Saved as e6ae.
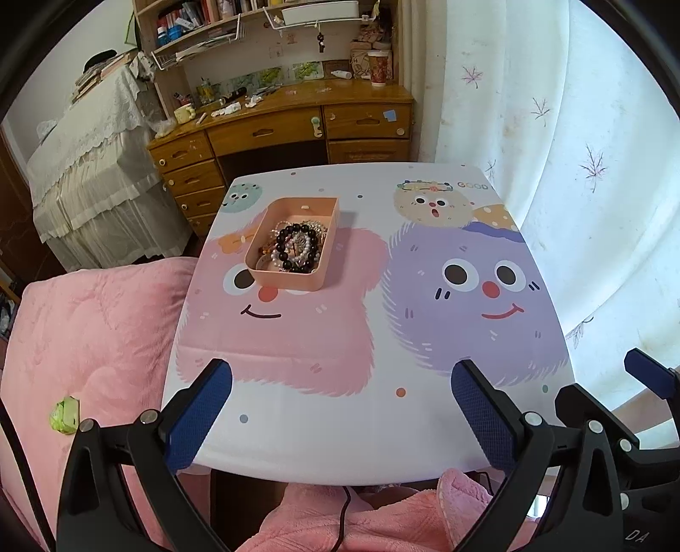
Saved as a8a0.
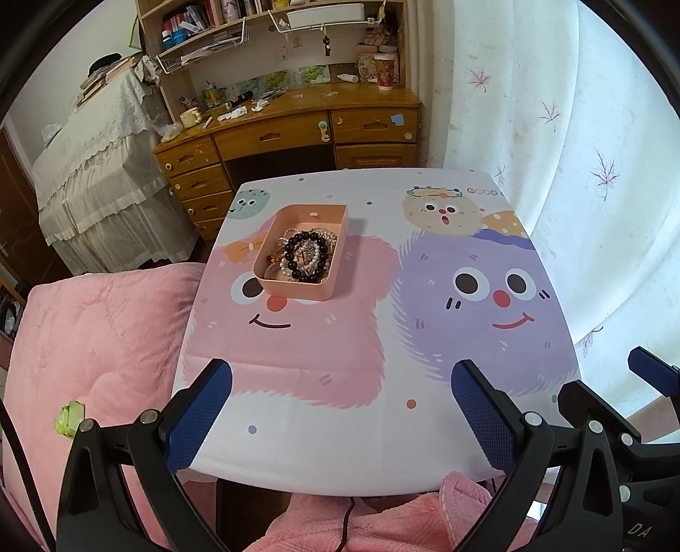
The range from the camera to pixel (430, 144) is seven hundred eighty-five millimetres.
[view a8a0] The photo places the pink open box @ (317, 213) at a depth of four hundred eighty-three millimetres.
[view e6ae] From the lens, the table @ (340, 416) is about three hundred five millimetres away.
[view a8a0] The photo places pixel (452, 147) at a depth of five hundred ninety-five millimetres.
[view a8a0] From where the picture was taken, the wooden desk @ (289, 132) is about eight hundred seventy-six millimetres away.
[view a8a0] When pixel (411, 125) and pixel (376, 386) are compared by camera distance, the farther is pixel (411, 125).
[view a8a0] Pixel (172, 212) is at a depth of one thousand one hundred eighty-four millimetres.
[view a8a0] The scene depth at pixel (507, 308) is three hundred fifty-nine millimetres.
